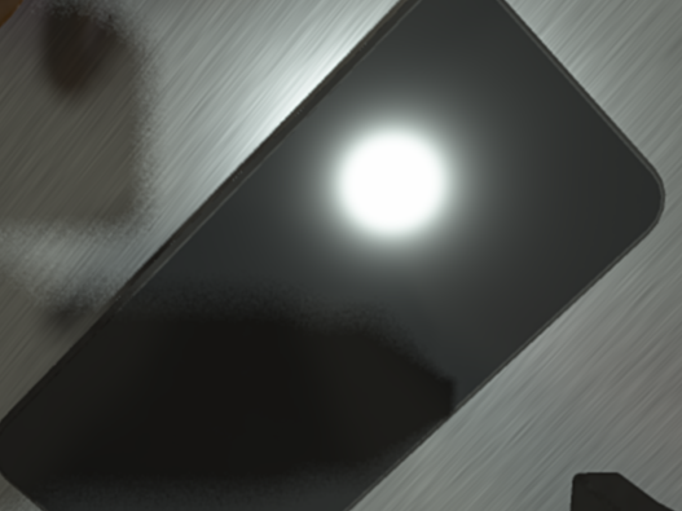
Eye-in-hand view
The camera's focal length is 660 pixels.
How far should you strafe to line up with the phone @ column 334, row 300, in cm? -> right by 2.4 cm
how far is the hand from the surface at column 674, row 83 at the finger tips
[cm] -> 13.3 cm
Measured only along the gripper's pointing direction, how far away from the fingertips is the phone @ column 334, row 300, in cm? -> 4.8 cm
